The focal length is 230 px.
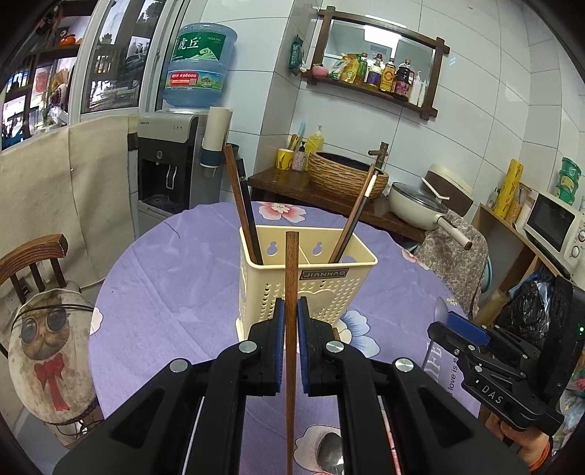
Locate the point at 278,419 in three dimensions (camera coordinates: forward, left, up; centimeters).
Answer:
(20.0, 1.6, -19.8)

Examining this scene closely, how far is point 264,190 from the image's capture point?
989 mm

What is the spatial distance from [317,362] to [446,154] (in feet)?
4.632

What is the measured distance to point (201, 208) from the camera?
55.1 centimetres

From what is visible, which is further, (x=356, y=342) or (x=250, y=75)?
(x=250, y=75)

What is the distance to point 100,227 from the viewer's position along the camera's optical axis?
708 millimetres

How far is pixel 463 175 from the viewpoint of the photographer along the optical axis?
101.7cm

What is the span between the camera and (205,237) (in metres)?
0.457

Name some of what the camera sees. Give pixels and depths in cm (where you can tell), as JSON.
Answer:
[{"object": "cat cushion", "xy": [51, 346]}, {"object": "water dispenser", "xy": [171, 164]}, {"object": "pan", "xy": [420, 208], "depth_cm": 77.2}, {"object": "brown wooden chopstick", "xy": [291, 292], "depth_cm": 11.4}, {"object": "woven basin", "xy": [343, 175], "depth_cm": 84.4}, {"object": "purple flowered tablecloth", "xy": [175, 277], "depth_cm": 34.7}]

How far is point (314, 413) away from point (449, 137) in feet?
4.654

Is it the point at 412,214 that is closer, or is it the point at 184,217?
the point at 184,217

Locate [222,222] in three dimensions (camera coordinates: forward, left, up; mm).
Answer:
(521, 167, 56)

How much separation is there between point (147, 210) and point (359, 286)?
1002mm

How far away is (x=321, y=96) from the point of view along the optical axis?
1.070 metres

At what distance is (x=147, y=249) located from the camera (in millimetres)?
381

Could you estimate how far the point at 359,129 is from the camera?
43.39 inches

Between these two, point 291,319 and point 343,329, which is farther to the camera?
point 343,329

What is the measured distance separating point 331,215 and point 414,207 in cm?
36.3
